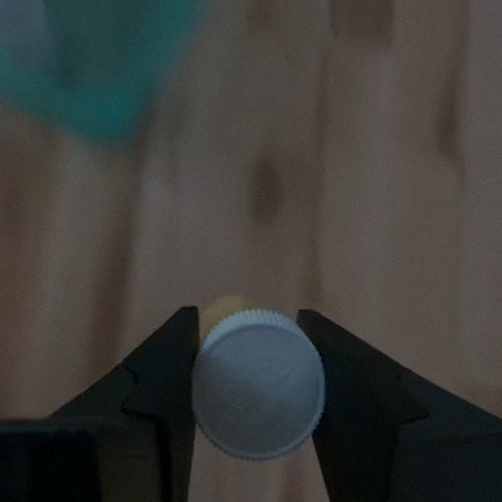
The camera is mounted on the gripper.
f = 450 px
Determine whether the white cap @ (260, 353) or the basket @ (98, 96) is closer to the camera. The white cap is closer to the camera.
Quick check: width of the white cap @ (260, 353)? About 2.5cm, judging by the image.
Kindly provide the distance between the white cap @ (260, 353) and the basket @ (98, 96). ~22.5cm
